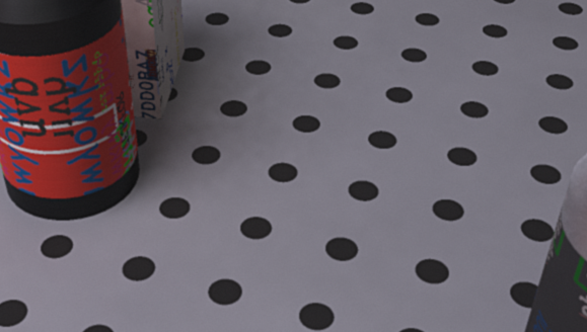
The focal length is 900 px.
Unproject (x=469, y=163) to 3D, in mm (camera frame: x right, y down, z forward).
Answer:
(92, -1, 477)

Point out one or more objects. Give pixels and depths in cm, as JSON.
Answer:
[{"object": "bottle", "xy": [52, 61], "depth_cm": 37.6}]

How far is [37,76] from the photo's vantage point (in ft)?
1.25

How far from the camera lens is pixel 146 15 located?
45.4 centimetres

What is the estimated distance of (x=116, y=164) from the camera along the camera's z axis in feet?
1.42

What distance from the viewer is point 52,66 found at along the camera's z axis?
0.38 metres

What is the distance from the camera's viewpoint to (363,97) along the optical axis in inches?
20.38

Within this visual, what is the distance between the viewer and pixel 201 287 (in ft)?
1.34

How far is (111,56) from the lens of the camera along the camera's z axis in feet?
1.30

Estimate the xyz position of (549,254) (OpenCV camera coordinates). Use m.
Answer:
(0.090, 0.031, 0.326)

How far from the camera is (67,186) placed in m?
0.42
